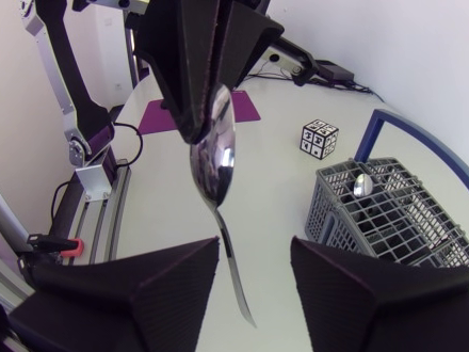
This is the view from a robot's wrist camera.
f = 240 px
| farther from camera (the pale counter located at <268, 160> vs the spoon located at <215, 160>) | the pale counter |
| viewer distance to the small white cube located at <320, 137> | 0.498 meters |
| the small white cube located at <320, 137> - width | 0.084 meters |
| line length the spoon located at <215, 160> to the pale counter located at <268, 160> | 0.436 meters |
